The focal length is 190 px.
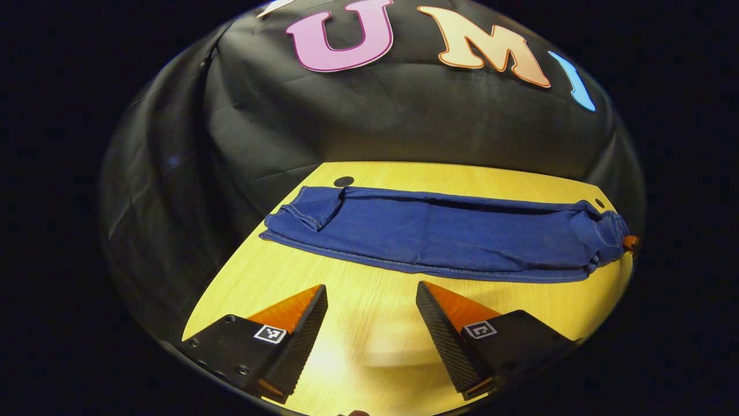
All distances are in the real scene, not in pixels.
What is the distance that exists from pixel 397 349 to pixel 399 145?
0.508 metres

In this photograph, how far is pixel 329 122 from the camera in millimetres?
472

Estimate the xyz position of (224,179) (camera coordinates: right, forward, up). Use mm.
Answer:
(-595, 577, 148)

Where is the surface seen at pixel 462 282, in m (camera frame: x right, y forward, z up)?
(0.131, 0.217, -0.114)

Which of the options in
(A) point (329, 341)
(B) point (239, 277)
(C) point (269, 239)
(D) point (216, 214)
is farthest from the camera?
(D) point (216, 214)

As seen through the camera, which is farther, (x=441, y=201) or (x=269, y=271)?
(x=441, y=201)

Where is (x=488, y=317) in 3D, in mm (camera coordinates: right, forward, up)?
(70, 74, -71)

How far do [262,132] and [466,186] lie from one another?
2.186ft

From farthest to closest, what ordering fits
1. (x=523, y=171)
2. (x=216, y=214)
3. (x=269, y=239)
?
(x=216, y=214), (x=523, y=171), (x=269, y=239)

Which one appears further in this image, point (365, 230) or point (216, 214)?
point (216, 214)

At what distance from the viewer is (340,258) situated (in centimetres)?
28.0

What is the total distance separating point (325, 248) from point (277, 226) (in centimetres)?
12.2

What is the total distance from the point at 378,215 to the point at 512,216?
0.882 feet

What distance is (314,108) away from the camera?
0.444 metres

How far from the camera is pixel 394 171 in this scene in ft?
1.641

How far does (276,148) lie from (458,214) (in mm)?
597

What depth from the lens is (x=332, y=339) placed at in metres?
0.176

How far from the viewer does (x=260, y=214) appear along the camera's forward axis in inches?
28.04

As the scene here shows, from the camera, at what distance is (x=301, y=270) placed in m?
0.272

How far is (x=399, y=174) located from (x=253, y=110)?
0.570 metres

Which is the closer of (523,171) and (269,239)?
(269,239)

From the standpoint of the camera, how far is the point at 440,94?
0.337 meters

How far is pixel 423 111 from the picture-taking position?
1.265 ft
